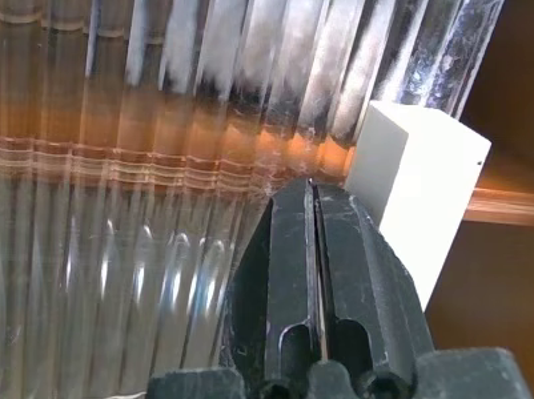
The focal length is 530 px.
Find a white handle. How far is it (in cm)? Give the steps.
Position in the image: (413, 184)
Edges: (348, 176), (461, 221)
Size in the image = √((461 - 348)² + (221 - 176)²) = 122 px
Physical size ≈ 2.5 cm
Distance = focal length × physical size / size in the image = 530 × 2.5 / 122 = 10.9 cm
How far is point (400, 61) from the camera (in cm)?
13.6
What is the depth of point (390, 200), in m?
0.104
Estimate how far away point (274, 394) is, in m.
0.068
